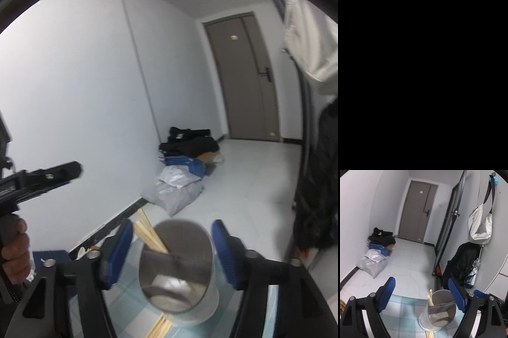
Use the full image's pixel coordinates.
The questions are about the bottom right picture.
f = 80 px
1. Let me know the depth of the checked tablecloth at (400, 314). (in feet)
0.9 feet
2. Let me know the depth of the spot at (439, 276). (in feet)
3.9 feet
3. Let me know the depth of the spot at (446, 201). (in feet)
6.4 feet
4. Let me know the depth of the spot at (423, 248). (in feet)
7.4 feet
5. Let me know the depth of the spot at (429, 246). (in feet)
8.2 feet
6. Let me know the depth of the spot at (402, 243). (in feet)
7.1 feet
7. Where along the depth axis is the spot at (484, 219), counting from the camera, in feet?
1.4 feet
